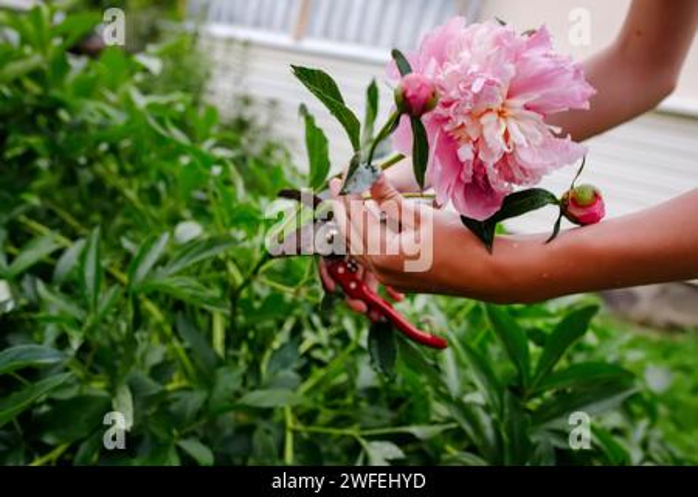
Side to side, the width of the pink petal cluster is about fourteen centimetres.
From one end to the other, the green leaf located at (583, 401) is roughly ten centimetres.
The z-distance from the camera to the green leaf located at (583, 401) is ninety-eight centimetres.
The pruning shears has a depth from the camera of eighty-seven centimetres.
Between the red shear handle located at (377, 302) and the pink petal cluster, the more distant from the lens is the red shear handle.
